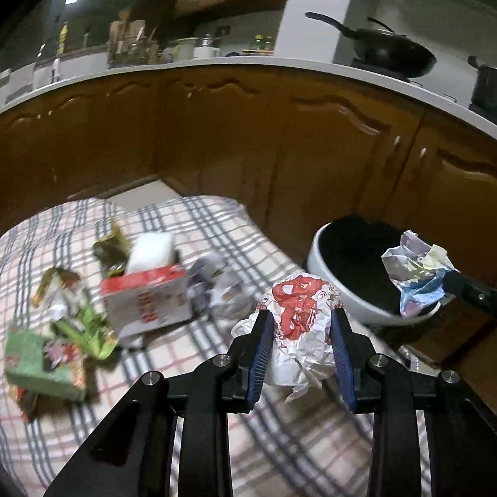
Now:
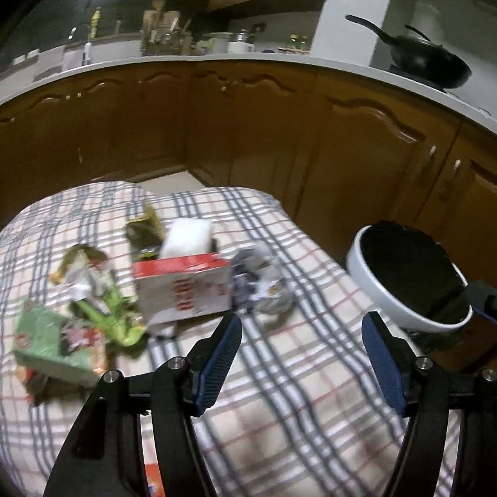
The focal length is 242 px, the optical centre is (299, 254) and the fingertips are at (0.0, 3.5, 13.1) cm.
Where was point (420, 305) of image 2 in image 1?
[385, 298]
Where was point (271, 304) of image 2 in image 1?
[227, 310]
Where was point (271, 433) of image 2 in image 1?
[234, 433]
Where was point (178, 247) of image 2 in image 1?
[142, 262]
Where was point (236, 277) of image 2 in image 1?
[194, 287]
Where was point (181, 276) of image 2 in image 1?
[142, 290]
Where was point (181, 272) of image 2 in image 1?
[143, 286]
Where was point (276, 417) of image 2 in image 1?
[239, 418]
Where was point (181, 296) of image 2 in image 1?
[145, 309]
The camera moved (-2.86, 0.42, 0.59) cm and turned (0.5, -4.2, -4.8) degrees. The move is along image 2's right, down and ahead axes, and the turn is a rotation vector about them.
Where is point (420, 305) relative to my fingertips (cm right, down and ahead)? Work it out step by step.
In image 1: (385, 298)
Lens distortion: too large to triangulate
Estimated depth: about 25.6 cm
Right of the camera: about 14.3 cm
Down from the camera: about 5.9 cm
Offset = (right, down, depth) - fingertips = (14.3, 5.9, 25.6) - (0.0, 3.5, 13.1) = (14.3, 2.4, 12.5) cm
Would closing now pinch that exact spot? no
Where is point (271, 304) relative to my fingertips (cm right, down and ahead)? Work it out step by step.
In image 1: (227, 310)
Lens distortion: too large to triangulate
Estimated depth: about 19.9 cm
Right of the camera = (x - centre x) * depth / focal length = (271 - 299) * 19.9 / 242 = -2.3 cm
Down from the camera = (y - centre y) * depth / focal length = (304 - 254) * 19.9 / 242 = 4.1 cm
Offset = (right, down, depth) - fingertips = (-2.3, 4.1, 19.9) - (0.0, 3.5, 13.1) = (-2.3, 0.6, 6.8) cm
Would closing now pinch that exact spot? no
